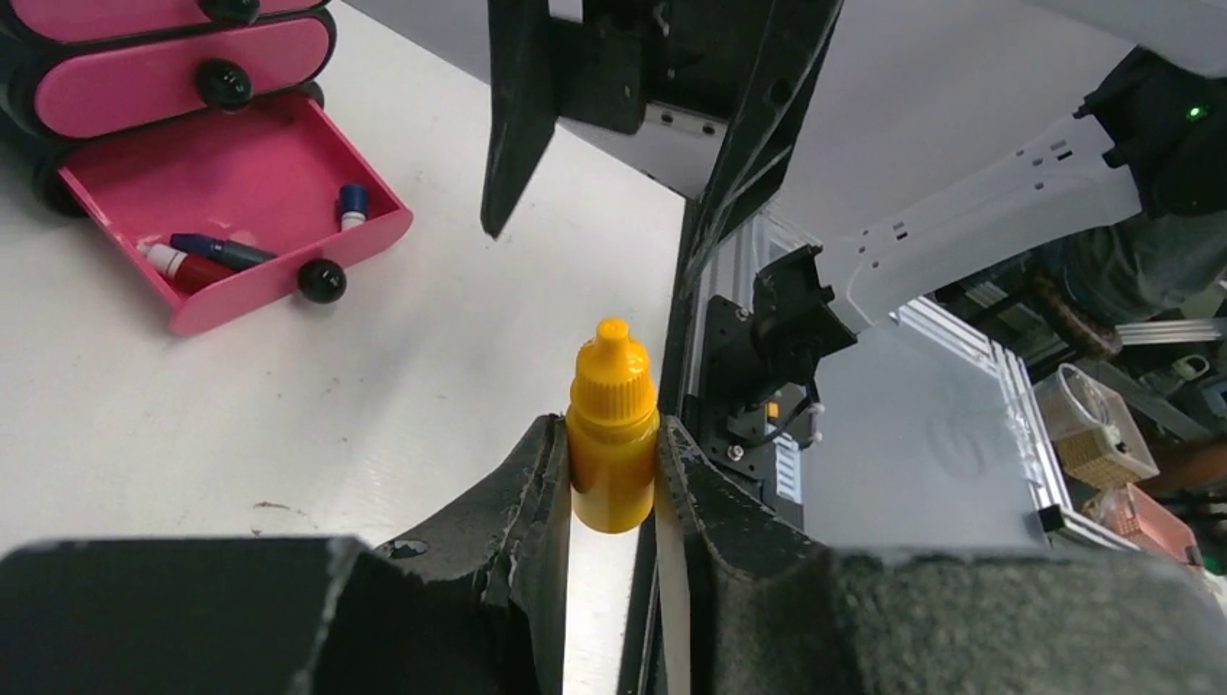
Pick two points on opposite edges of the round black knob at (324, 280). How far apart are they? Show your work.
Actual span: about 2.9 cm
Opposite edges: (298, 285), (345, 277)
Span in the image = sqrt((345 - 298)^2 + (285 - 277)^2) = 48 px
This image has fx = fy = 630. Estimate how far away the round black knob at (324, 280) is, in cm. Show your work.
Distance from the camera = focal length * actual span / span in the image = 630 * 2.9 / 48 = 38.1 cm
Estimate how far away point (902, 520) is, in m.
0.63
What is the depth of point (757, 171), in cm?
25.7
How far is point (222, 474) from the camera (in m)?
0.35
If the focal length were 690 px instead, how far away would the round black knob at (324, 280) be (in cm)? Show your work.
Distance from the camera = focal length * actual span / span in the image = 690 * 2.9 / 48 = 41.7 cm
